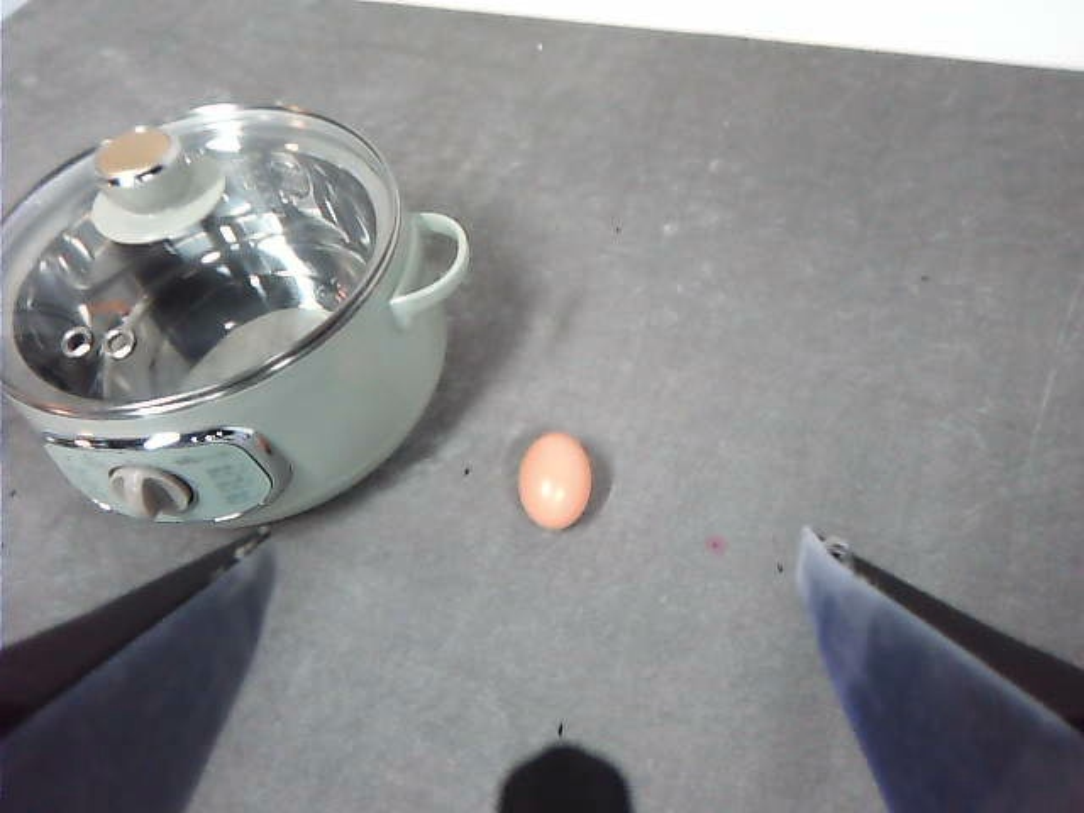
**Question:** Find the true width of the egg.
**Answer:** Best guess: 4.1 centimetres.

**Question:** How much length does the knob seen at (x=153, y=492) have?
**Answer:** Best guess, 4.0 centimetres.

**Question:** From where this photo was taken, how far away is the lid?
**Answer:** The lid sits about 48.8 centimetres away.

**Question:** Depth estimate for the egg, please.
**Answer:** Maybe 43.3 centimetres.

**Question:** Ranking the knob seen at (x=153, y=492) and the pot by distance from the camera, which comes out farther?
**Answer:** It would be the pot.

